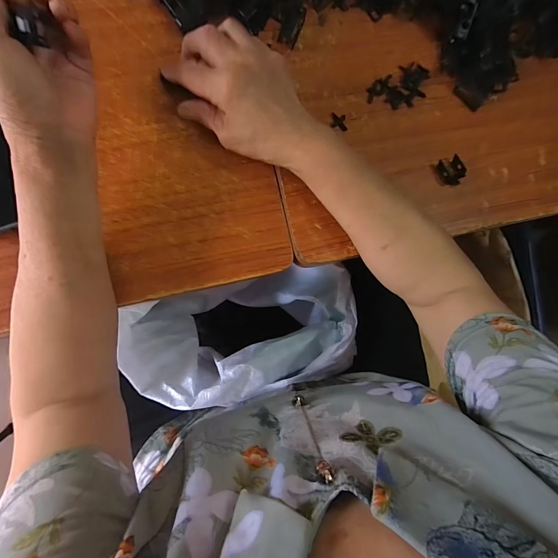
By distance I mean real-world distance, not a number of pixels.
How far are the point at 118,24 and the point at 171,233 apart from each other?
223 mm

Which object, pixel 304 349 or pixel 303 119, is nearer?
pixel 303 119

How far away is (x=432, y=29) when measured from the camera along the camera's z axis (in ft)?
1.221

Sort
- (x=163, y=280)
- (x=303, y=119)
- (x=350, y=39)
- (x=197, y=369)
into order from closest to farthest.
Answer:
(x=303, y=119)
(x=163, y=280)
(x=350, y=39)
(x=197, y=369)

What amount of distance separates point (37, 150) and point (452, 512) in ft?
1.168

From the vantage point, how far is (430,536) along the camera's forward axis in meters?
0.157

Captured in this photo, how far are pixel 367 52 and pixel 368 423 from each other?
0.392 meters

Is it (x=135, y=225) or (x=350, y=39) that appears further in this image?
(x=350, y=39)

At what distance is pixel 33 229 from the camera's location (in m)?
0.245

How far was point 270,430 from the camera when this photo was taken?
0.899 feet

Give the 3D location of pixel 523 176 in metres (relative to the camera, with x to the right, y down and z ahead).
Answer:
(0.296, -0.124, 0.383)

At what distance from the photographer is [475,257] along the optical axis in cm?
82.2

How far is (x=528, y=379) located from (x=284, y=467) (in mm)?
178

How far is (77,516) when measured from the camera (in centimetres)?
18.1

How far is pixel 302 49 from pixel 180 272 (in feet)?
0.910

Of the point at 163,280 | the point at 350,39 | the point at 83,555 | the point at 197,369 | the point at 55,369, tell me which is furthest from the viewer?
the point at 197,369

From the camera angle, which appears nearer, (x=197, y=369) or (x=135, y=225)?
(x=135, y=225)

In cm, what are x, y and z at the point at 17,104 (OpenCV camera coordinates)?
(-18.6, -12.4, 22.3)

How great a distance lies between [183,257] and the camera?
12.61 inches

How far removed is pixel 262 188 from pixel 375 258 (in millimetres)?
138

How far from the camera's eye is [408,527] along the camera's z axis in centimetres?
16.0

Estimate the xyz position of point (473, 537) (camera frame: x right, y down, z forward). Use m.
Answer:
(0.094, 0.125, 0.154)

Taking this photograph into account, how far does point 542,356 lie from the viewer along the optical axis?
0.752 ft
